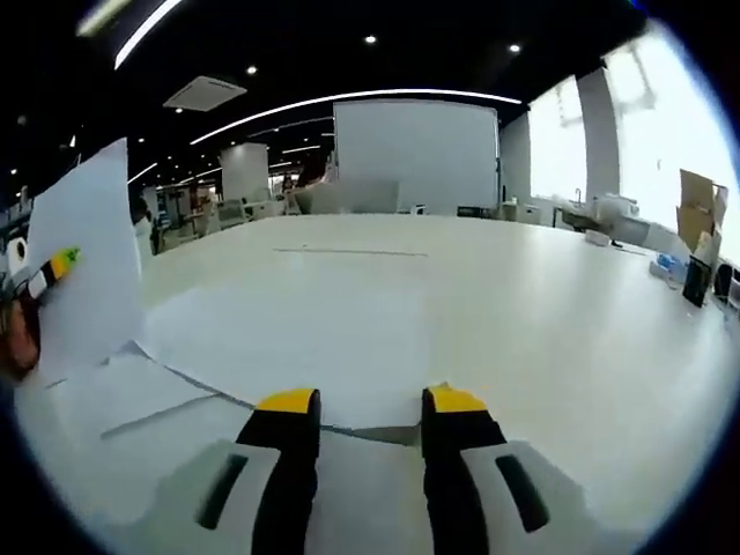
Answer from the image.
The spot at 219,186 is how far from the flat sheet located at 301,347? Round it. about 239 in
How far does the flat sheet located at 301,347 lie from the point of view of this shot? Round it. about 7 in
The spot at 219,186 or the spot at 398,183: which one is farther away from the camera? the spot at 219,186
Depth estimate for the spot at 385,295, please. Round it. about 10 in
Of the two, the spot at 392,352 and the spot at 531,192, which one is farther back? the spot at 531,192
Compute the depth of the spot at 577,316 in camera coordinates. Round it. about 8 in
